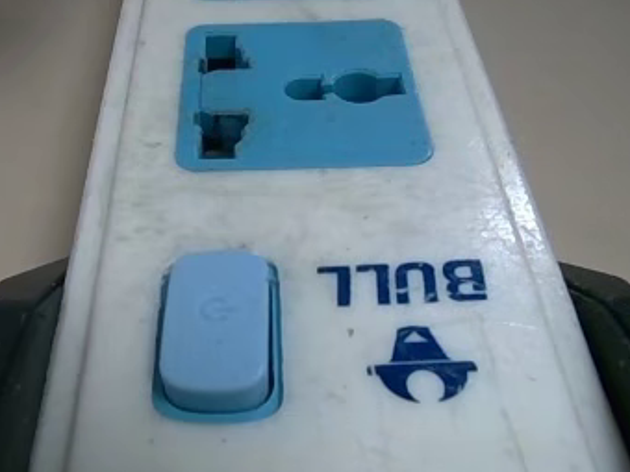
| the spot at (62, 445) distance to camera | 0.067 metres |
| the spot at (627, 445) depth estimate | 0.072 metres |
| the spot at (384, 110) distance to camera | 0.101 metres |
| depth order the spot at (60, 163) vs the spot at (427, 47) - farther | The spot at (60, 163) |
| the spot at (445, 62) distance to camera | 0.110 metres |
